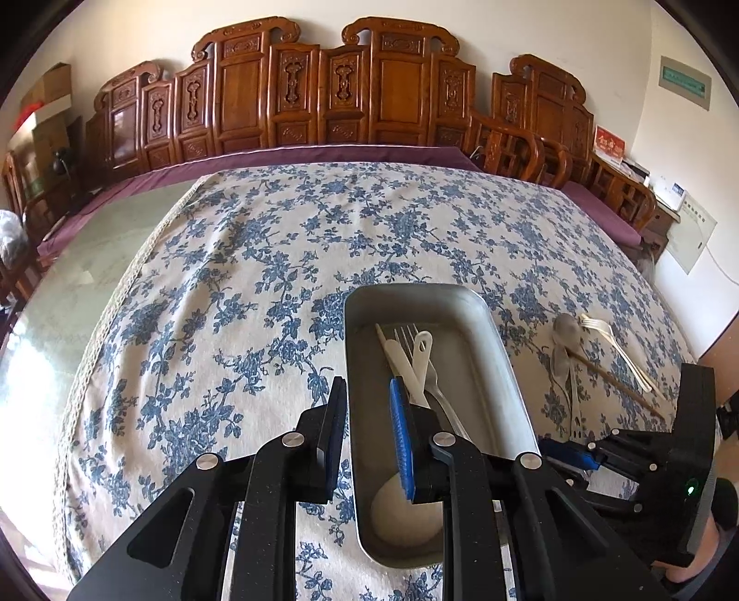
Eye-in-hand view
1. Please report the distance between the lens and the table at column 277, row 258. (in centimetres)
about 33.9 centimetres
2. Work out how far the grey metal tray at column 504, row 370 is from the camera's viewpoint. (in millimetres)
about 198 millimetres
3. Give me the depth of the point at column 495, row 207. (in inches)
about 19.3 inches
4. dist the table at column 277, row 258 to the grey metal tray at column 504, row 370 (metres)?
about 0.283 metres
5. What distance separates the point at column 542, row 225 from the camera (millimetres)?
about 468 millimetres
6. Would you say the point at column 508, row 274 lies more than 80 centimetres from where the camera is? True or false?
false
